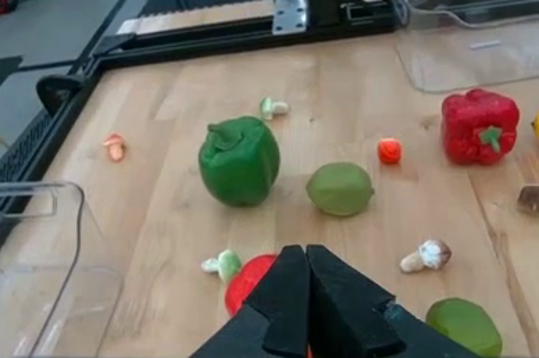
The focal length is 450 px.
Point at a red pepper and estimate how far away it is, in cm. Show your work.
Location: (479, 114)
Opposite edges: (480, 89), (480, 163)
Size in the image = 163 - 89 = 74 px
True size ~ 7.1 cm
Distance from the camera = focal length * true size / size in the image = 450 * 7.1 / 74 = 43.2 cm
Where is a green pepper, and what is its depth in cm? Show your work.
Location: (239, 158)
Opposite edges: (239, 118), (239, 206)
Size in the image = 206 - 118 = 88 px
True size ~ 8.5 cm
Distance from the camera = focal length * true size / size in the image = 450 * 8.5 / 88 = 43.5 cm
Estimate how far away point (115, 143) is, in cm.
56.1
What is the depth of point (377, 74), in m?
0.59
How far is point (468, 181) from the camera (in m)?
0.44
